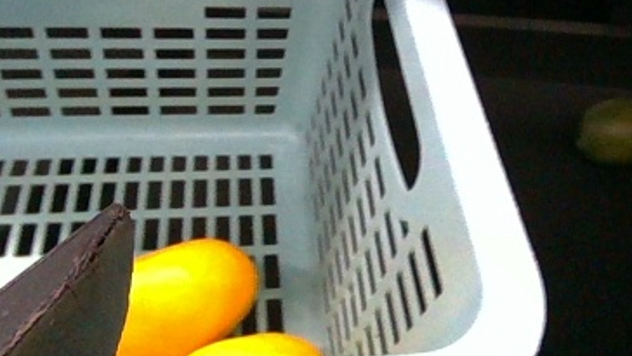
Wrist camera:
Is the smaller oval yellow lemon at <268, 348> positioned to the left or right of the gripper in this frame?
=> Left
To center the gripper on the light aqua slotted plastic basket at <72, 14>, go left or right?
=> Left
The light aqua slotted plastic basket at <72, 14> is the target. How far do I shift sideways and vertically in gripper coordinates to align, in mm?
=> 169 mm to the left; 91 mm down
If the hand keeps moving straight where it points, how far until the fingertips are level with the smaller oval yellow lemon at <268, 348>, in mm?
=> 127 mm
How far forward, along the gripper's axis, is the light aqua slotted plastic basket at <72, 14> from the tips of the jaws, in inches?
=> 10.8 in
